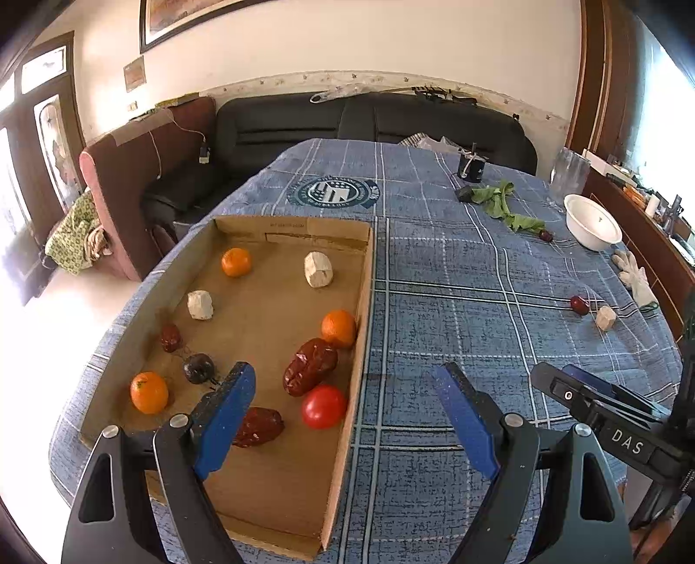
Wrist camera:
Find the distance between the red tomato and the camera. Tell me briefly.
Roughly 161 mm from the viewpoint.
Would a 10 mm slot accommodate the red date seen at (312, 363) widthwise? Reply YES or NO.
NO.
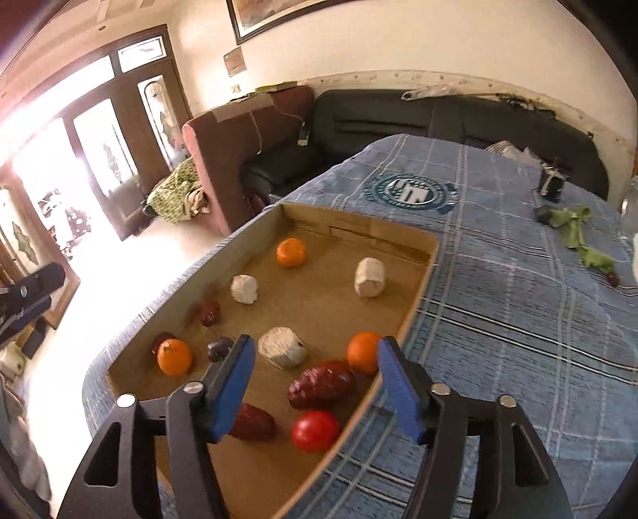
Find the distance between the red tomato and the camera. Tell me briefly.
Roughly 127 mm from the viewpoint.
Would a 40 mm slot accommodate the pale round chunk seen at (244, 285) widthwise? Reply YES or NO.
YES.
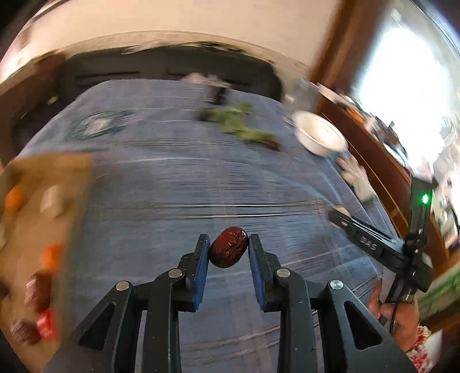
Find the distance between the dark red date seen at (230, 244) and the camera. Tell me briefly.
Roughly 105 mm from the viewpoint.
